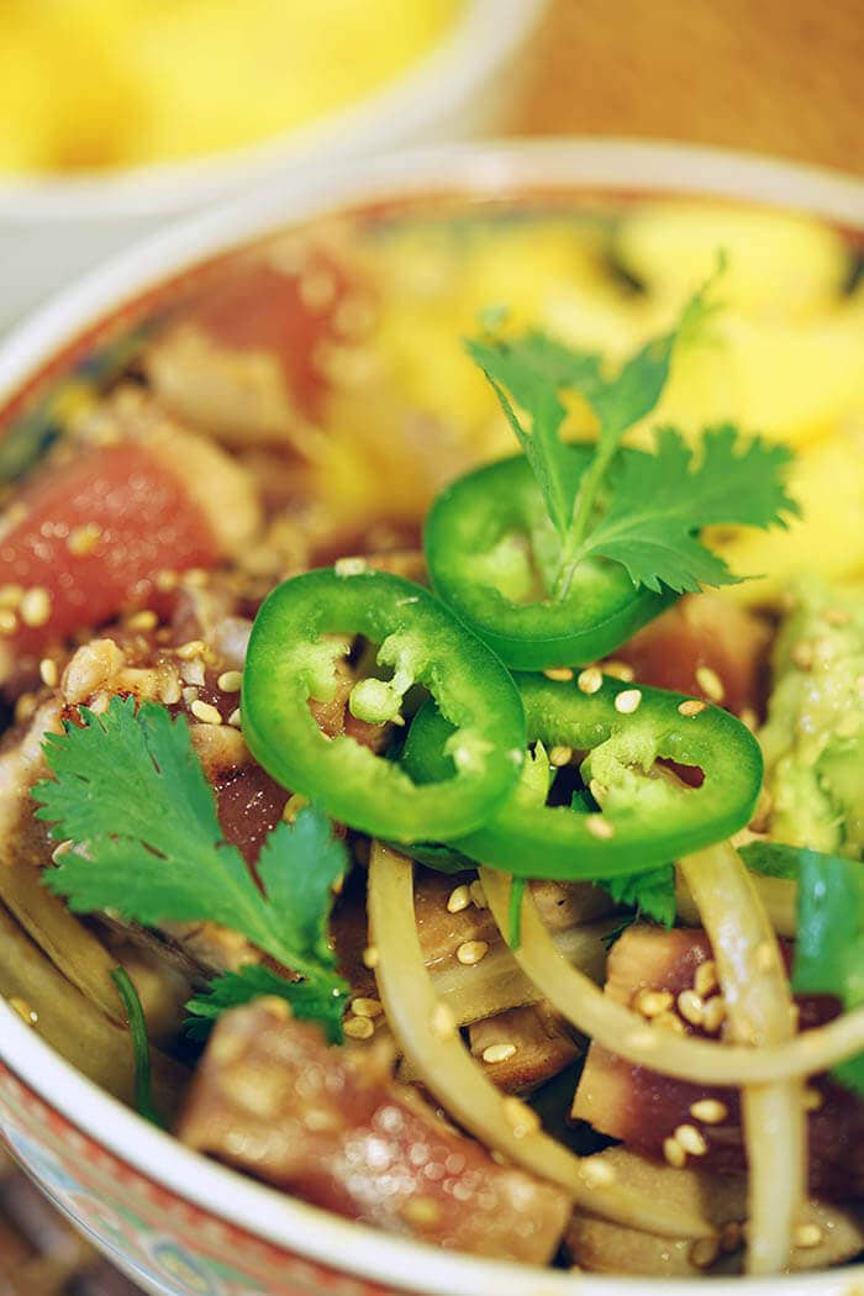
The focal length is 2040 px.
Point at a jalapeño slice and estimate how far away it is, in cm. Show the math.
Location: (407, 664)
Endpoints: (259, 612), (502, 799)
Apparent size = √((502 − 259)² + (799 − 612)²) = 307 px
True size ≈ 2.9 cm
Distance = focal length × true size ÷ apparent size = 2040 × 2.9 ÷ 307 = 19.3 cm
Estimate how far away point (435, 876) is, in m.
0.197
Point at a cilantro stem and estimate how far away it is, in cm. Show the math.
Location: (137, 1044)
Endpoints: (124, 968), (153, 1123)
Apparent size = √((153 − 124)² + (1123 − 968)²) = 158 px
True size ≈ 1.5 cm
Distance = focal length × true size ÷ apparent size = 2040 × 1.5 ÷ 158 = 19.4 cm
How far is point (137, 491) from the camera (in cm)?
24.3
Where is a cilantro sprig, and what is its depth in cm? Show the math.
Location: (188, 855)
Endpoints: (48, 736), (346, 988)
Apparent size = √((346 − 48)² + (988 − 736)²) = 390 px
True size ≈ 3.6 cm
Distance = focal length × true size ÷ apparent size = 2040 × 3.6 ÷ 390 = 18.8 cm
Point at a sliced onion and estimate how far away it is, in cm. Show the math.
Location: (757, 1030)
Endpoints: (726, 843), (788, 1263)
Apparent size = √((788 − 726)² + (1263 − 843)²) = 425 px
True size ≈ 3.8 cm
Distance = focal length × true size ÷ apparent size = 2040 × 3.8 ÷ 425 = 18.2 cm
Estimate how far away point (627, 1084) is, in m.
0.185
